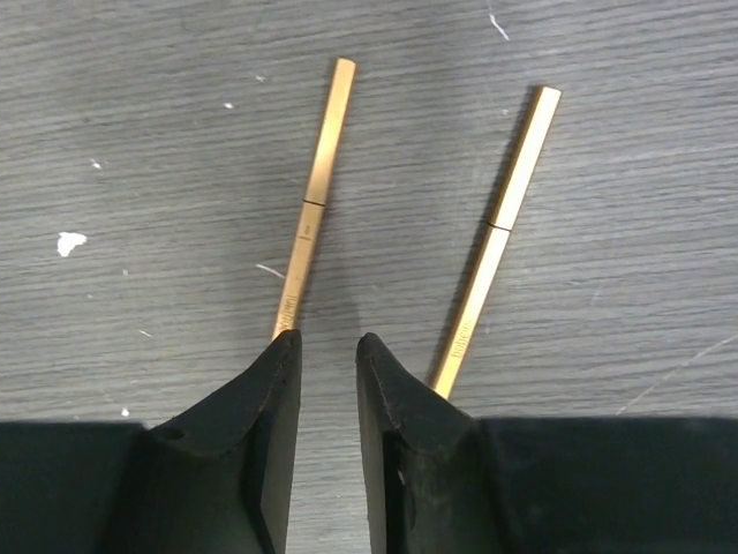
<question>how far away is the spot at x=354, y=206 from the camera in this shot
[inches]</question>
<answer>5.9</answer>
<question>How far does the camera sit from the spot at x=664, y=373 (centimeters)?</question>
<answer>17.0</answer>
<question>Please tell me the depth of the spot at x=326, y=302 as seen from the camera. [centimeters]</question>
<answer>16.0</answer>
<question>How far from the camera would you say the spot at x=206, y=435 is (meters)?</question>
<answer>0.072</answer>
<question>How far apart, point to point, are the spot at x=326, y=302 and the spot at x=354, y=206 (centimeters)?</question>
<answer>3.2</answer>
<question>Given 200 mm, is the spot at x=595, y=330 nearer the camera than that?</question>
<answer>Yep</answer>
